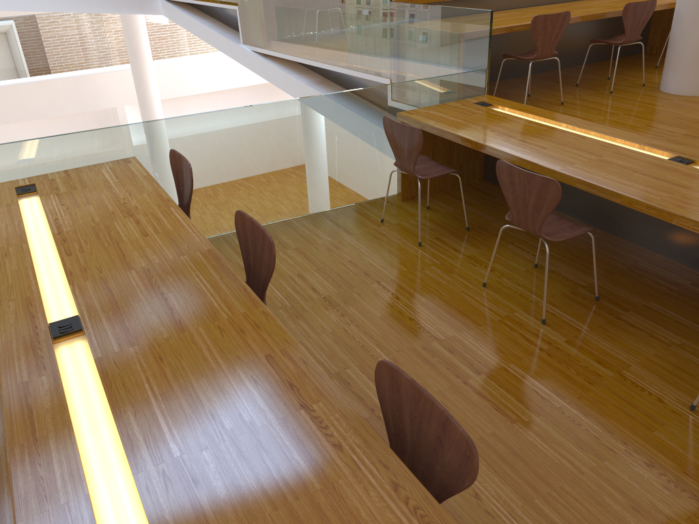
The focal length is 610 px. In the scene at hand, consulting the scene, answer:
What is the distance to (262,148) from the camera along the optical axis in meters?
3.69

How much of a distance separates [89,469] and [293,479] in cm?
48

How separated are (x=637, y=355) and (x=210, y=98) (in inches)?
540

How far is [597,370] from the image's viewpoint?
2.50m

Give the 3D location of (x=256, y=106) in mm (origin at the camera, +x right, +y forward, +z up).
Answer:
(-549, 3565, 915)

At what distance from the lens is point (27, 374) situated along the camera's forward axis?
5.46 feet

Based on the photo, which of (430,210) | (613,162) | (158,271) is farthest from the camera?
(430,210)

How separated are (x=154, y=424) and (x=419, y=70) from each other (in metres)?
3.92

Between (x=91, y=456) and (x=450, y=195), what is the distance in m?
3.22

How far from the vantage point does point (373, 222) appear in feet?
12.7

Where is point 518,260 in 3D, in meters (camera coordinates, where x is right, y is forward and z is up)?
(0.93, 3.34, 0.01)

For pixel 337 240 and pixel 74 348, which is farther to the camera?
pixel 337 240

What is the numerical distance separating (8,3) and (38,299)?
25.4ft

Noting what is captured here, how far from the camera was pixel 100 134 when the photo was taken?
3.26 meters

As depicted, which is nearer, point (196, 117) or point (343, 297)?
point (343, 297)

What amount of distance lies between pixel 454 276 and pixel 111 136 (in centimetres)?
200

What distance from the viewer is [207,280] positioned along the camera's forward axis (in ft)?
6.82

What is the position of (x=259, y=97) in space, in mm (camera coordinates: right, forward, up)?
(-2290, 15329, 4157)

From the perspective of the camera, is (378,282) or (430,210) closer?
(378,282)

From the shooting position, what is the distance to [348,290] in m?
3.14

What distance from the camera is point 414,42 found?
4.70 meters

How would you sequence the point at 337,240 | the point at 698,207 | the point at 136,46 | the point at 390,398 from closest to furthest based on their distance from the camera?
the point at 390,398 → the point at 698,207 → the point at 337,240 → the point at 136,46

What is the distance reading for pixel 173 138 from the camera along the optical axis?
11.3 ft
